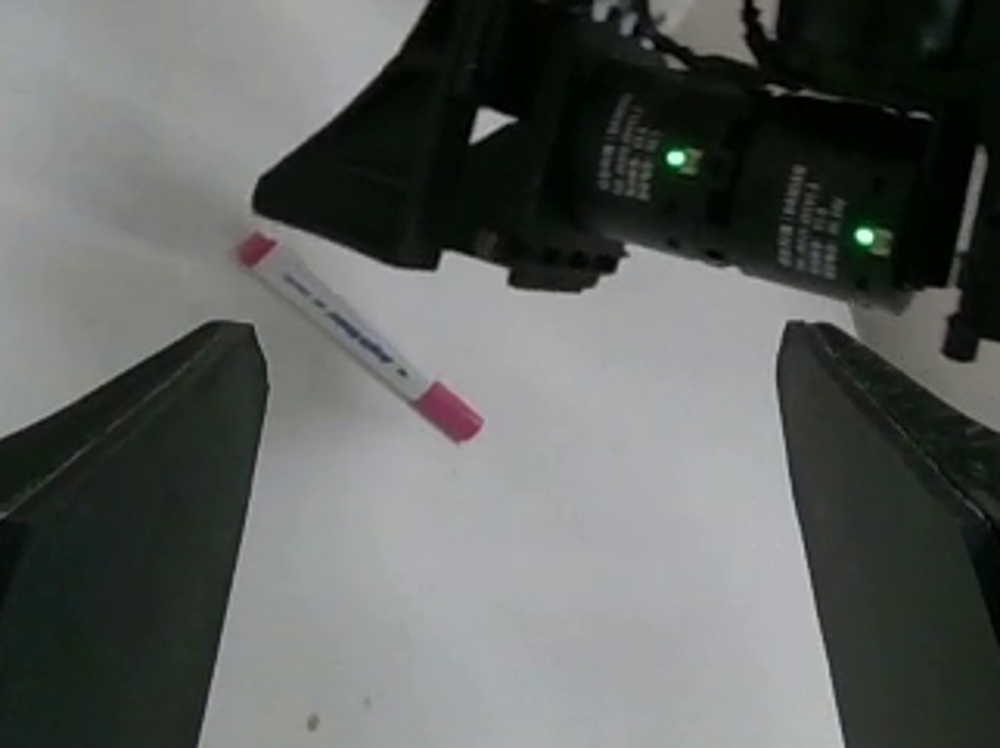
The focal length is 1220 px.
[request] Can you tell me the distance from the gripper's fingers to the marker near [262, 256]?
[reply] Roughly 31.6 centimetres.
